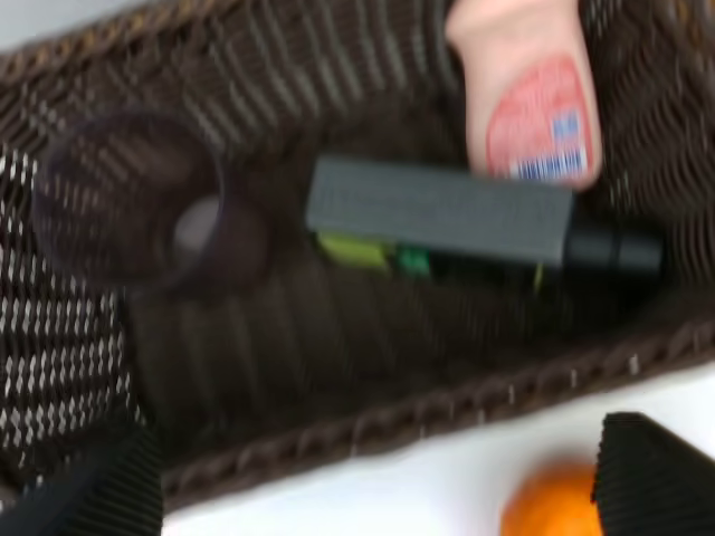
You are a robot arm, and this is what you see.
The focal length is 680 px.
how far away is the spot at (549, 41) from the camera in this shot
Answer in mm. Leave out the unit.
266

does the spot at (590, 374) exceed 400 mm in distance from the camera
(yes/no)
No

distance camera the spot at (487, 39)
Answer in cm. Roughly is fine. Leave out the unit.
27

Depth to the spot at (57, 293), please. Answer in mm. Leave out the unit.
312

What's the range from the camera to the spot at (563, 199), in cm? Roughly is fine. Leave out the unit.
23

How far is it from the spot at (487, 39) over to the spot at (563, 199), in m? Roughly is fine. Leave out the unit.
0.08

